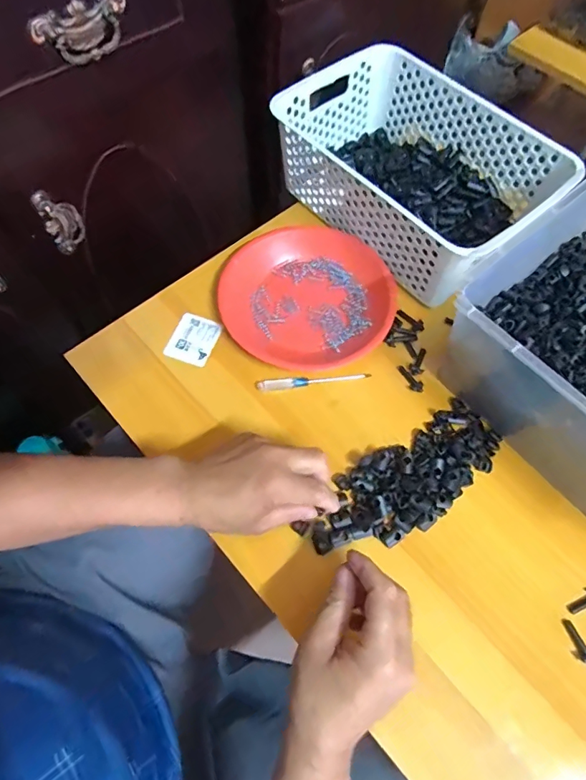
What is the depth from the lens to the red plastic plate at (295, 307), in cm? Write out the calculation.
Edge pixels: (215, 292), (397, 292)
Real size parallel to the image plane ≈ 21.1 cm
Size in the image = 397 − 215 = 182 px
Focal length ≈ 450 px
Depth = focal length × real size ÷ size in the image = 450 × 21.1 ÷ 182 = 52.2 cm
